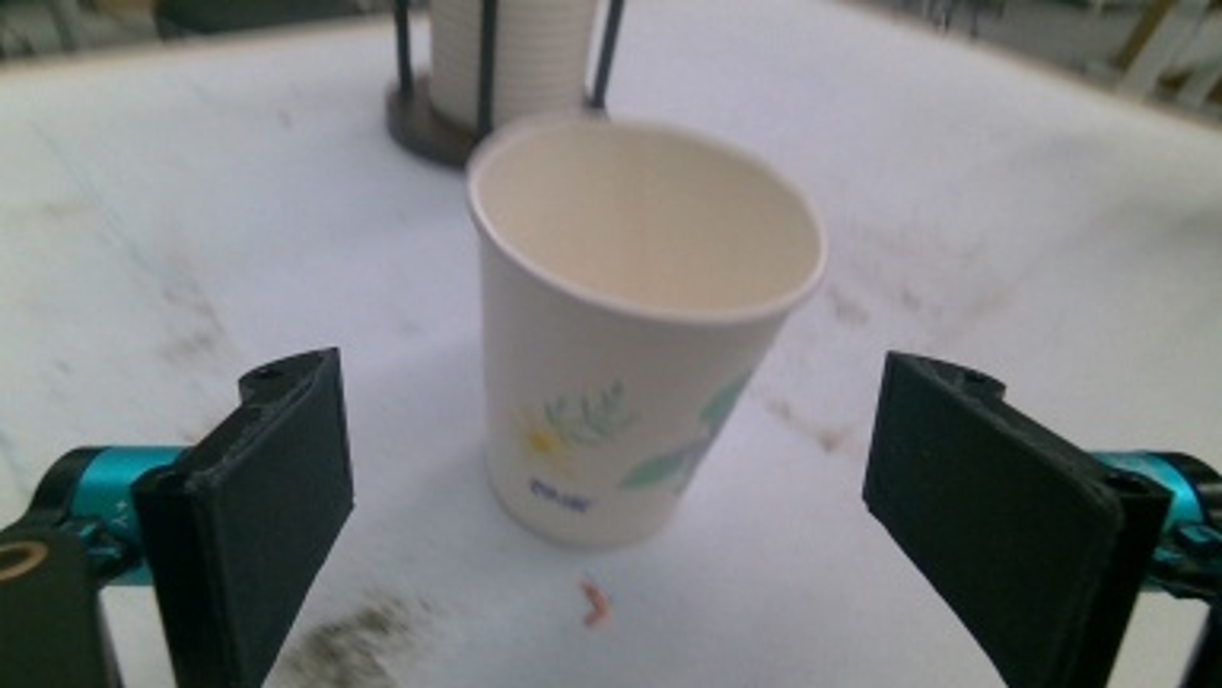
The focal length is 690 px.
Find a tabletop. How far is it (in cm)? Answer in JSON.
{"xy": [112, 240], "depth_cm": 24.0}
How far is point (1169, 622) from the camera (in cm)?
17.5
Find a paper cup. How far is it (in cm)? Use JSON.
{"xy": [638, 336], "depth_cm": 11.4}
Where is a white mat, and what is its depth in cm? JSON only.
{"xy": [988, 192], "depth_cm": 34.9}
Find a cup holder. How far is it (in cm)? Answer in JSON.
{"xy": [501, 74], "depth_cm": 28.8}
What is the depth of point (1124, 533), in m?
0.06
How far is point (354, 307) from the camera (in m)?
0.23
